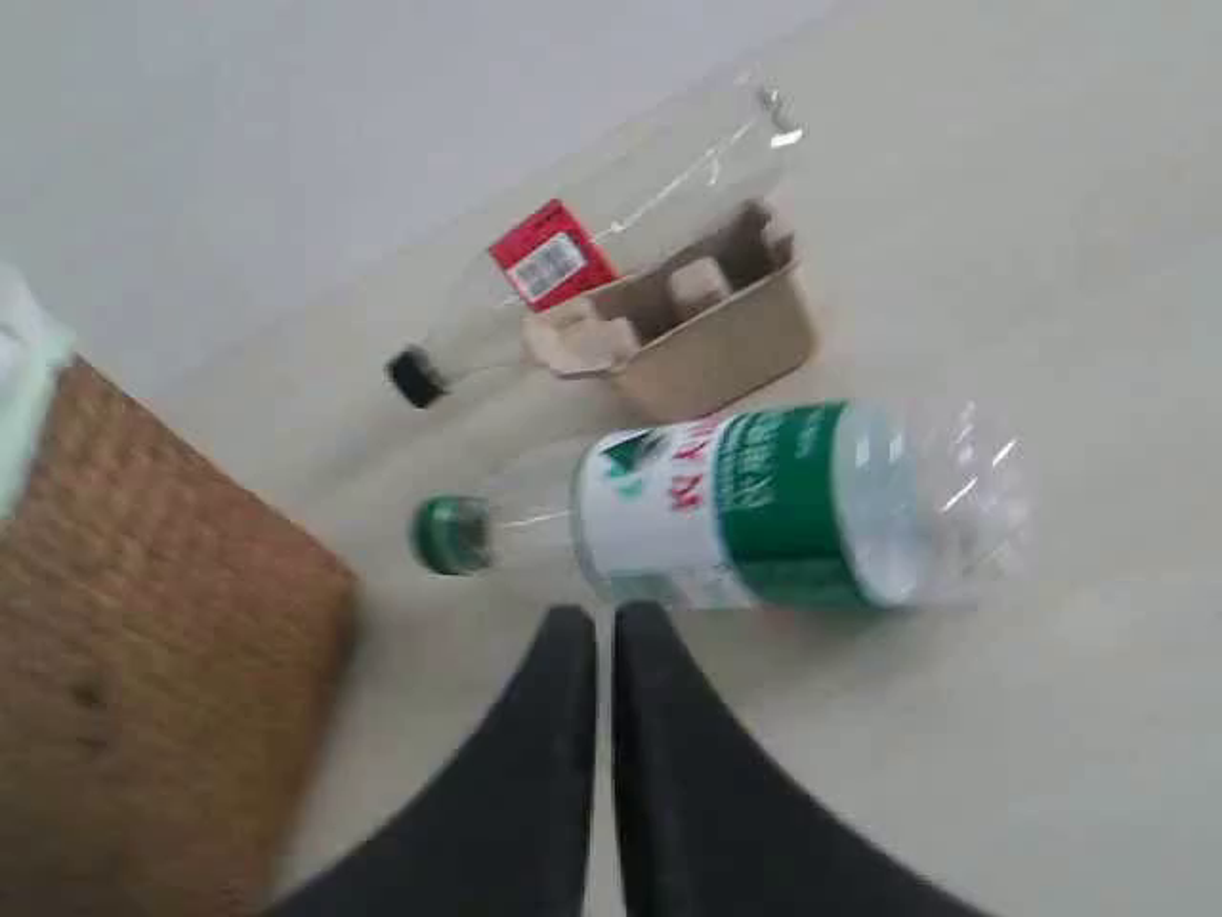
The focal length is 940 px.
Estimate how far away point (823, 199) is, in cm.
46.1
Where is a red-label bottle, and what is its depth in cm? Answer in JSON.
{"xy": [556, 268], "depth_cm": 46.3}
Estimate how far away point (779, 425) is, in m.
0.284
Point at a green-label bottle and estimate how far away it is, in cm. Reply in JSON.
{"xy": [764, 505], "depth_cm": 27.4}
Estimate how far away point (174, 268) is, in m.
0.713
